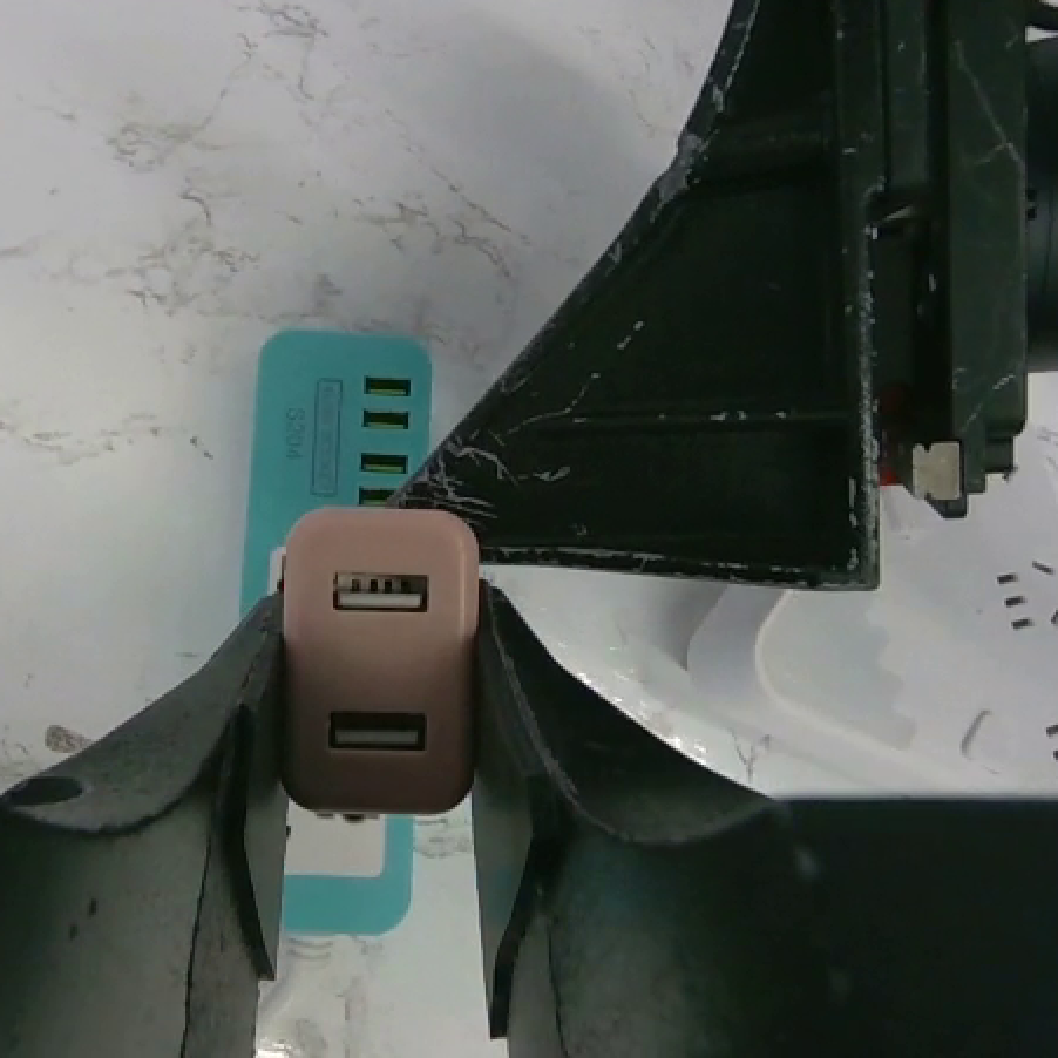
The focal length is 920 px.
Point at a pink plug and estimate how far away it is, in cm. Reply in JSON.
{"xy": [376, 693], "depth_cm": 11.6}
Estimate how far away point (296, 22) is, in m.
0.31
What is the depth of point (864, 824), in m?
0.03
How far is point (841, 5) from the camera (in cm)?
11.7
